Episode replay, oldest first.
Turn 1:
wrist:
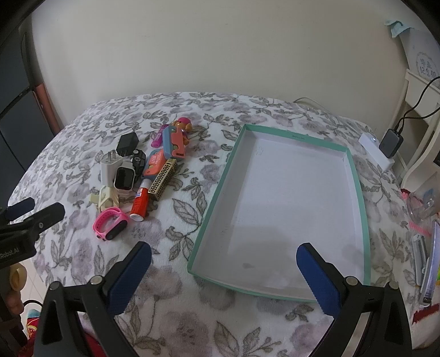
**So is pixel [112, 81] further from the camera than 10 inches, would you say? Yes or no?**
Yes.

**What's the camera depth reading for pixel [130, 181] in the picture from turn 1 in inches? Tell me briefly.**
It's about 10.5 inches away.

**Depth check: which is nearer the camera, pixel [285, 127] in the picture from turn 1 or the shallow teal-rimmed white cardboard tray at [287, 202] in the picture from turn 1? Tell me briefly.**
The shallow teal-rimmed white cardboard tray at [287, 202] in the picture from turn 1, it seems.

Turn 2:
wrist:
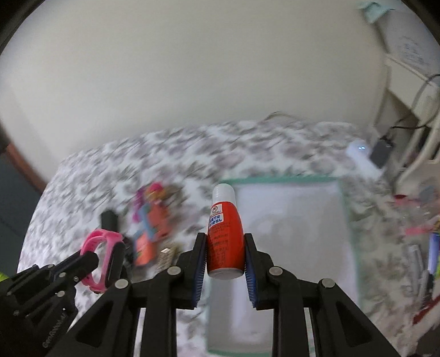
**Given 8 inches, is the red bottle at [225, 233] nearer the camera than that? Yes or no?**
Yes.

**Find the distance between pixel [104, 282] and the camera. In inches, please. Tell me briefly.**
Depth: 3.9 inches.

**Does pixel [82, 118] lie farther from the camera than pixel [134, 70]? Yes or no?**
Yes.

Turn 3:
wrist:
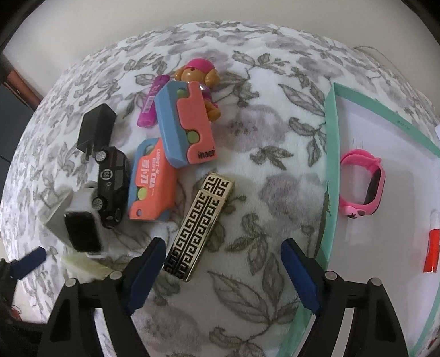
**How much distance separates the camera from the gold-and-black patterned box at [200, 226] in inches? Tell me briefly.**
Roughly 4.5 inches from the viewpoint.

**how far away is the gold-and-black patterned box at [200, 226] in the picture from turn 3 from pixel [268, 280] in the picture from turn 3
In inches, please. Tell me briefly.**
They're about 2.5 inches apart.

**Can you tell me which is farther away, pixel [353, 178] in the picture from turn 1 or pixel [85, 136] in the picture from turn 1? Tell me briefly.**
Probably pixel [85, 136] in the picture from turn 1.

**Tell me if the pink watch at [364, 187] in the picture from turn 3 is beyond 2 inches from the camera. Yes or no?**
Yes.

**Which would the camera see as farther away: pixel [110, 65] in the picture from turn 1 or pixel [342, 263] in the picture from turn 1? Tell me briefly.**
It would be pixel [110, 65] in the picture from turn 1.

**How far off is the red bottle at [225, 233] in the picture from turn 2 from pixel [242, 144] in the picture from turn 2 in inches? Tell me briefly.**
My estimate is 13.5 inches.

